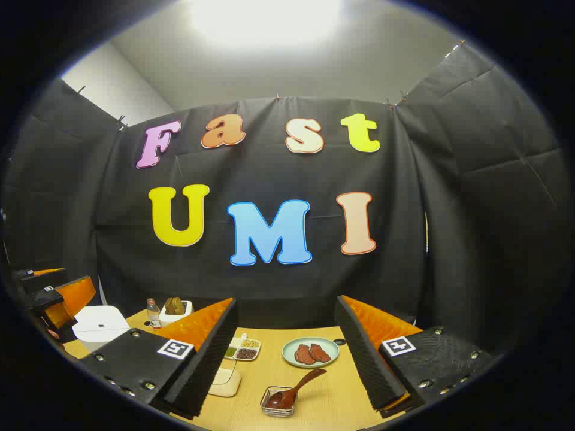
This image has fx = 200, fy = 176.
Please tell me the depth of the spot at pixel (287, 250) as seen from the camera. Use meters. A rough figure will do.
0.78 meters
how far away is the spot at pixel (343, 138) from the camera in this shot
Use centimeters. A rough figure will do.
83 centimeters
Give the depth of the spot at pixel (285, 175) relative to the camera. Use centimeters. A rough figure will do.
81 centimeters
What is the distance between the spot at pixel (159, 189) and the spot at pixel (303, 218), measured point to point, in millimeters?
715 millimeters
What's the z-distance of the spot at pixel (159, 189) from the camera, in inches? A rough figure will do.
31 inches
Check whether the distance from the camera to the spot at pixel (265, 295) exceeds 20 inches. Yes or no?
yes
